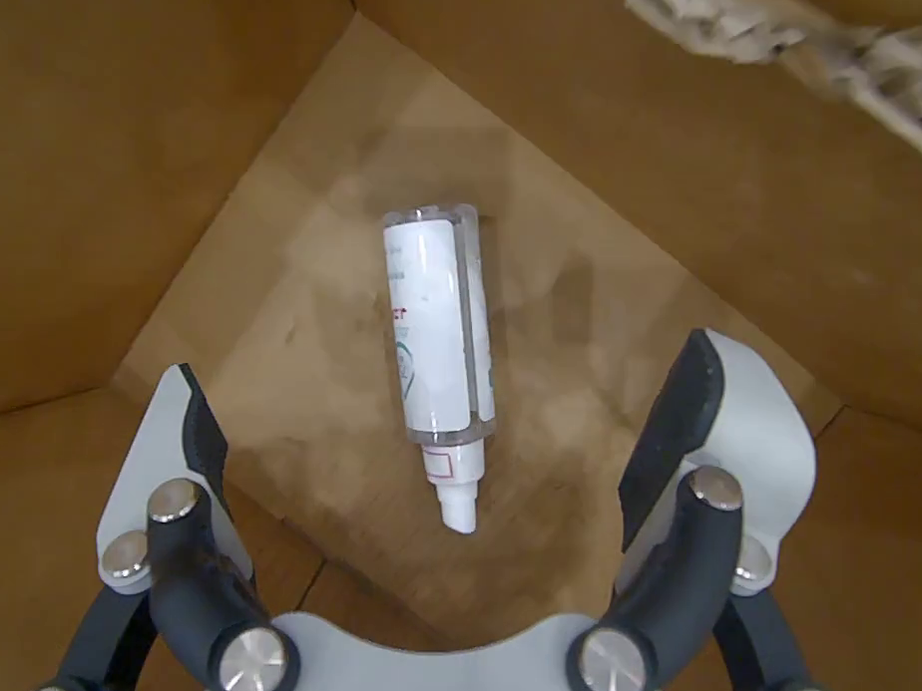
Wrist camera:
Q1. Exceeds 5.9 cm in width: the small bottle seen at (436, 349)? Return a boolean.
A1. false

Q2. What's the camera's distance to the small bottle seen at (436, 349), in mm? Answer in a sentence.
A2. The distance between the lens and the small bottle seen at (436, 349) is 192 mm.

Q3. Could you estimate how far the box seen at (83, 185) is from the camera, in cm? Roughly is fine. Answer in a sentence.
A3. The range from the camera to the box seen at (83, 185) is 15 cm.

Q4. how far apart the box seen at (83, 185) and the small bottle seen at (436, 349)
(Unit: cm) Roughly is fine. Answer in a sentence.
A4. distance from the box seen at (83, 185) to the small bottle seen at (436, 349) is roughly 13 cm

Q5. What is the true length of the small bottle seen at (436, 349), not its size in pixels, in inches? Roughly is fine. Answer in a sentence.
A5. In real life, the small bottle seen at (436, 349) is about 5 in long.

